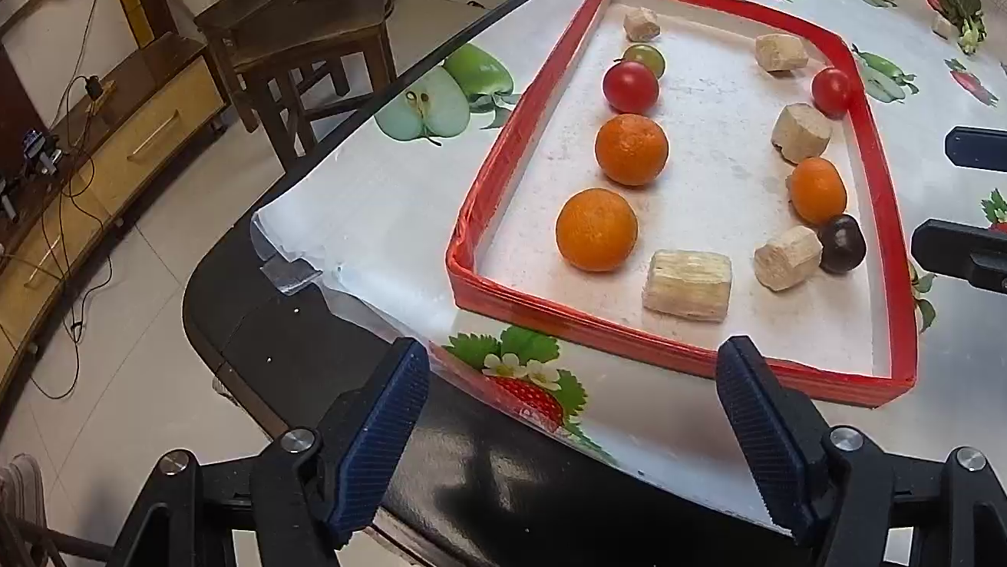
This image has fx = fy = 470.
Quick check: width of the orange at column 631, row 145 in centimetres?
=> 3.6 cm
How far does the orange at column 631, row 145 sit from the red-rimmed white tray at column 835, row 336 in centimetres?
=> 13.5 cm
